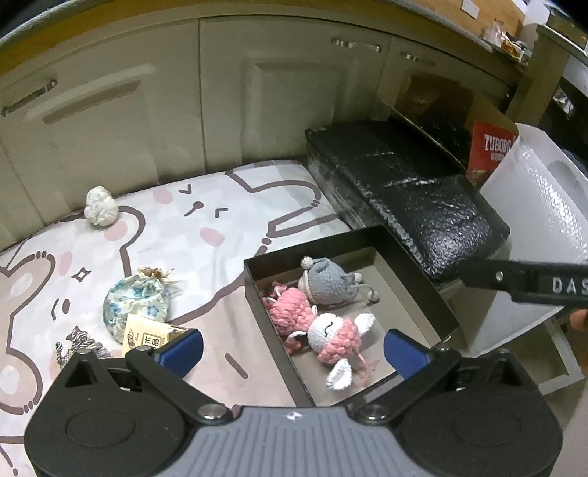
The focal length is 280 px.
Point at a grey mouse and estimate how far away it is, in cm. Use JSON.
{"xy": [327, 283], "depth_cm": 32.2}
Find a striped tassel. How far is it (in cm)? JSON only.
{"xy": [79, 341], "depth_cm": 25.2}
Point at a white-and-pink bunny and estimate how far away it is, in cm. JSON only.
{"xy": [338, 338], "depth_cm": 27.9}
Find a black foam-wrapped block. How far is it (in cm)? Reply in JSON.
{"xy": [404, 198], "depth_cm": 40.2}
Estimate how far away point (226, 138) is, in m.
0.464
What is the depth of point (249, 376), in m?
0.276
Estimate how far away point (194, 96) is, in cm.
35.6
